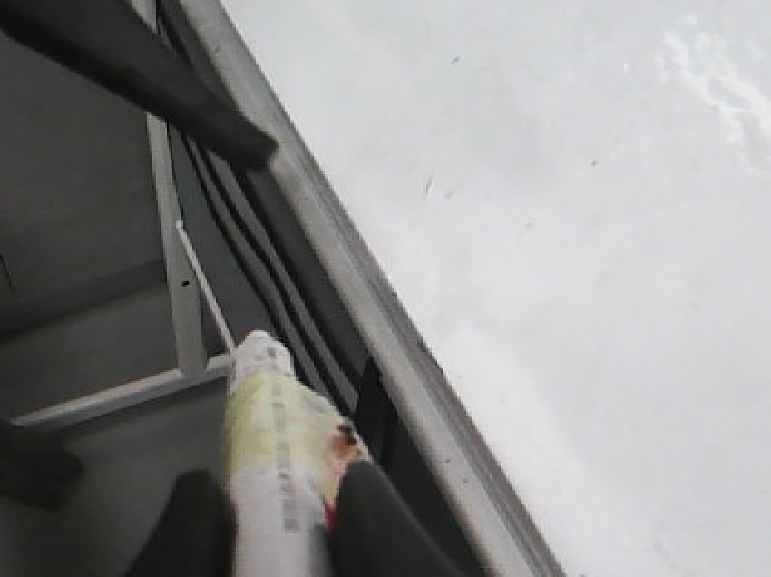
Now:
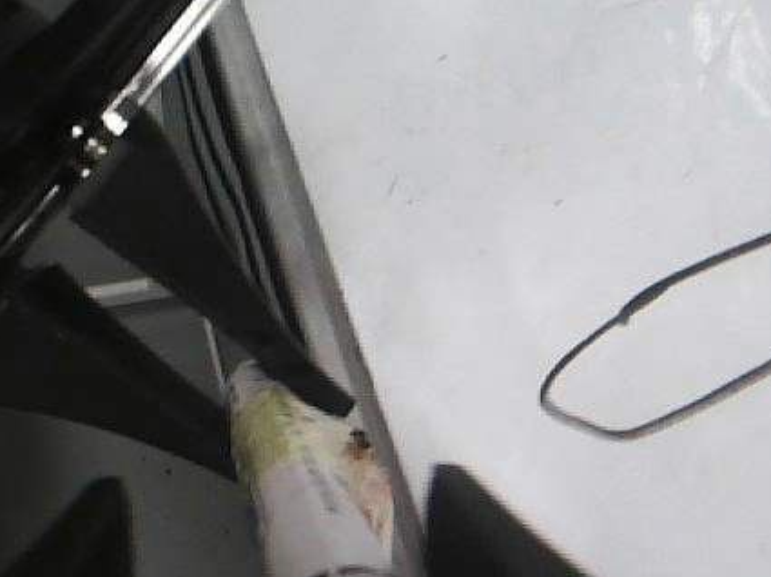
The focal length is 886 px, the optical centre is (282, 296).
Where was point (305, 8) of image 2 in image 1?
[314, 45]
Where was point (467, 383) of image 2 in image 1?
[537, 351]
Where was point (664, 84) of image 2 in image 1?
[675, 34]
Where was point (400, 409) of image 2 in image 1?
[474, 391]
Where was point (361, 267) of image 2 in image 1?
[411, 266]
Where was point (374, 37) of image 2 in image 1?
[386, 55]
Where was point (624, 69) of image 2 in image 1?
[634, 30]
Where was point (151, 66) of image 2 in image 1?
moved
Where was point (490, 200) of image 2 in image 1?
[527, 176]
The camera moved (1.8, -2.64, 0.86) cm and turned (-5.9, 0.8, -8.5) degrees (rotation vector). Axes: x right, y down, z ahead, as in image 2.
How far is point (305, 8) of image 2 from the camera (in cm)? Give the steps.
Same point in image 1: (314, 45)
Lens distortion: small
With the camera's turn undone = (314, 45) rotated by (5.9, -0.8, 8.5) degrees = (347, -49)
Shift in y = -49 - 8 = -57 px
Pixels from centre = -49 - 296 = -345 px
Depth = (focal length * move down - pixels from centre * move ahead) / shift = (886 * (-2.64) - (-345) * 0.86) / (-57) = (-2339.04 - (-296.7)) / (-57) = -2042.34 / (-57) = 35.8 cm
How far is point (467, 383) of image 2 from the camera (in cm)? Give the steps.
Same point in image 1: (537, 351)
Lens distortion: small
With the camera's turn undone = (537, 351) rotated by (5.9, -0.8, 8.5) degrees = (519, 296)
Shift in y = 296 - 383 = -87 px
Pixels from centre = 296 - 296 = 0 px
Depth = (focal length * move down - pixels from centre * move ahead) / shift = (886 * (-2.64) - 0 * 0.86) / (-87) = (-2339.04 - 0) / (-87) = -2339.04 / (-87) = 26.9 cm
